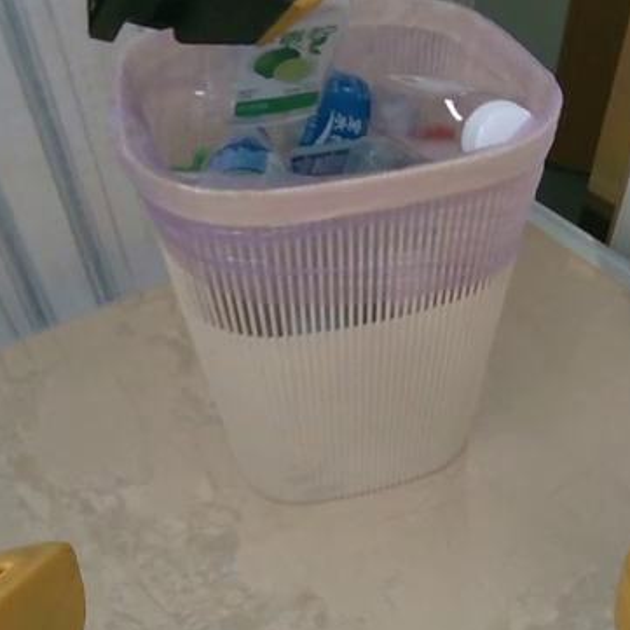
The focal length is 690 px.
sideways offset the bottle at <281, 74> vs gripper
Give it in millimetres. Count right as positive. -50
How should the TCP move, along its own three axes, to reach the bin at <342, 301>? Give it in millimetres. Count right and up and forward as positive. [-5, -83, 271]
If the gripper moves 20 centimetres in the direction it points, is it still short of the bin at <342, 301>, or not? Yep
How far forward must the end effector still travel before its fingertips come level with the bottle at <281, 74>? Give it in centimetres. 43.4
